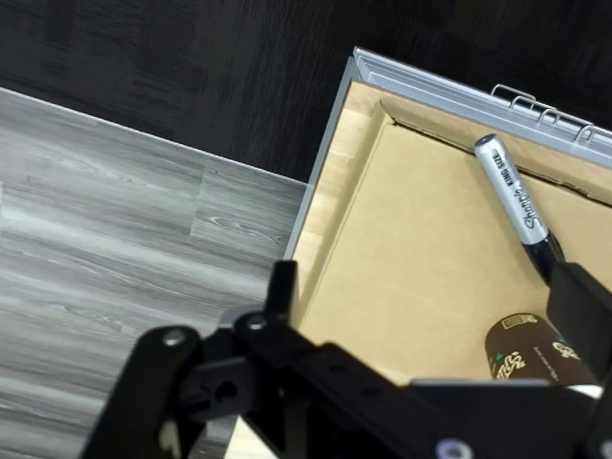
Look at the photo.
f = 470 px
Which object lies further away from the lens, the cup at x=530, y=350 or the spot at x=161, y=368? The cup at x=530, y=350, by depth.
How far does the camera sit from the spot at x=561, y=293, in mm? Its depth is about 147 millimetres.
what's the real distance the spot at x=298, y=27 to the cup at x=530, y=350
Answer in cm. ~105.2 centimetres
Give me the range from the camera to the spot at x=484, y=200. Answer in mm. Depth: 358 millimetres.
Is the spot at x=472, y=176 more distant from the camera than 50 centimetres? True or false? False
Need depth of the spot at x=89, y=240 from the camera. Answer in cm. That's 147.6 centimetres.
